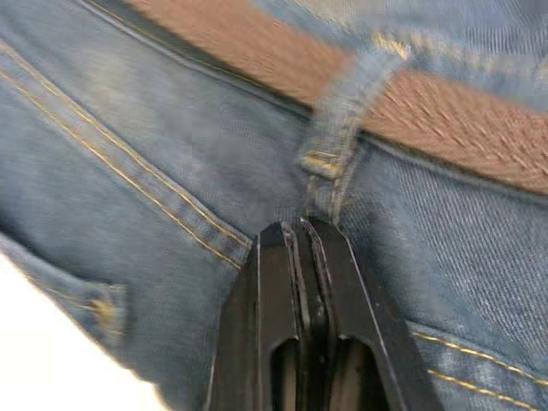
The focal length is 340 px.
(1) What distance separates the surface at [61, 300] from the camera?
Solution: About 11.3 cm.
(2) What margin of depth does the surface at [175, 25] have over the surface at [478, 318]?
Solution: About 4.6 cm.
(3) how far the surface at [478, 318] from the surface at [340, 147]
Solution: About 5.6 cm.
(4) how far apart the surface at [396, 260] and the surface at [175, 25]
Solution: About 11.6 cm.
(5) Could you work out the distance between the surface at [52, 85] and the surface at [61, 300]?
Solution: About 8.7 cm.
